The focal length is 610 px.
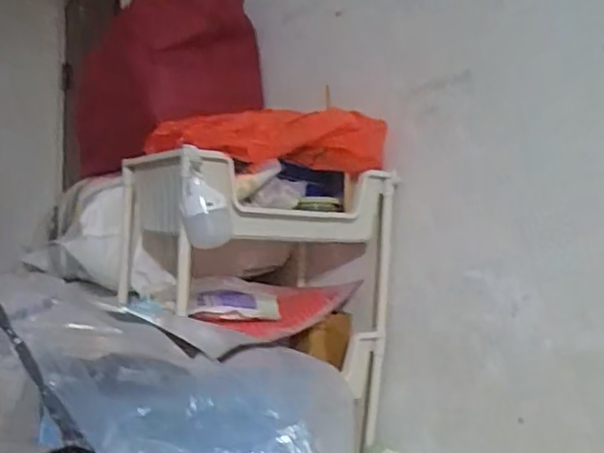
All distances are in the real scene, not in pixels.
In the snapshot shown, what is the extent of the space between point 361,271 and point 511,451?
399mm

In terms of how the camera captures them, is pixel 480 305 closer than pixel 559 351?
No

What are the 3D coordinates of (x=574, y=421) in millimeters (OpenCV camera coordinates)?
(357, 256, 796)

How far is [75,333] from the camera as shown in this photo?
20.21 inches

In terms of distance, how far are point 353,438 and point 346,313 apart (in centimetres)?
21.5

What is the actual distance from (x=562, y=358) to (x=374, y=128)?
1.473 feet

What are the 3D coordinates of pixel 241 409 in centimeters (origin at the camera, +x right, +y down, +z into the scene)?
(-4.2, 12.8, 42.7)

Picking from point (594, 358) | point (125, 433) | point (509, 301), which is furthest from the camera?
point (509, 301)

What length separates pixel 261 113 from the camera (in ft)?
3.174

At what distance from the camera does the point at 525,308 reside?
84.9 cm

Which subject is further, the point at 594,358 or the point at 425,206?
the point at 425,206

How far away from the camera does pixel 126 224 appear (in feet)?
3.640

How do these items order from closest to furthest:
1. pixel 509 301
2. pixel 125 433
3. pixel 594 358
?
pixel 125 433 → pixel 594 358 → pixel 509 301

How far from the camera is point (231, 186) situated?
889 millimetres

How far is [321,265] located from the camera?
1.185m

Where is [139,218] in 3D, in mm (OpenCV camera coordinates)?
(-285, -14, 1066)

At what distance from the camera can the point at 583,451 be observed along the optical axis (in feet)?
2.570

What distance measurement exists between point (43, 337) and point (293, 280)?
0.750m

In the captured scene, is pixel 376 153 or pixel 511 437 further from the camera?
pixel 376 153

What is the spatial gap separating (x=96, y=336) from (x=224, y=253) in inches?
27.16

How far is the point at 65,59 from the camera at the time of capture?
7.540 feet

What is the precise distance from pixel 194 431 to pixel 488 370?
2.024 feet

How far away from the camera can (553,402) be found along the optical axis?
2.702 feet
